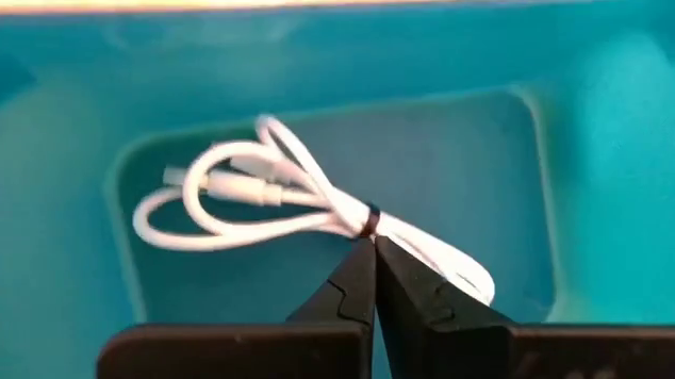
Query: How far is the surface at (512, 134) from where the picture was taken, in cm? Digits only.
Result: 14
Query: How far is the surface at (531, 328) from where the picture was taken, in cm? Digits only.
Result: 3
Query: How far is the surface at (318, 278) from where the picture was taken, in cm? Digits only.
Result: 12
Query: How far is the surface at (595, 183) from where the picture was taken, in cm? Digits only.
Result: 14
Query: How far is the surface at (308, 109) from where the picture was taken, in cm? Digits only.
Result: 12
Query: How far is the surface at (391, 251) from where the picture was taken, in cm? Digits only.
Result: 9
